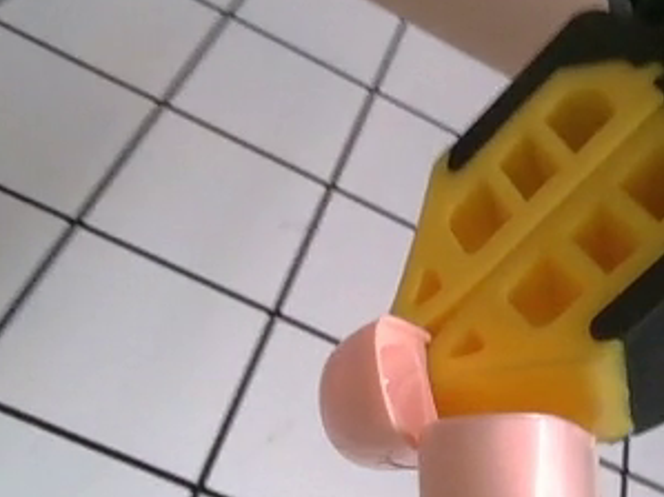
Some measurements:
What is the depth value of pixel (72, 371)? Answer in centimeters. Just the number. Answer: 37.6
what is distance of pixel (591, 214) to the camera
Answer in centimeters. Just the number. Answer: 13.5
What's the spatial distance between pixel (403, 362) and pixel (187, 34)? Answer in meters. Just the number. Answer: 0.440
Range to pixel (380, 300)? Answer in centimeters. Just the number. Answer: 45.8
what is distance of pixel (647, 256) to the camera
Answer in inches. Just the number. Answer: 5.0
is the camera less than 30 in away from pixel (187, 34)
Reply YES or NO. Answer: YES
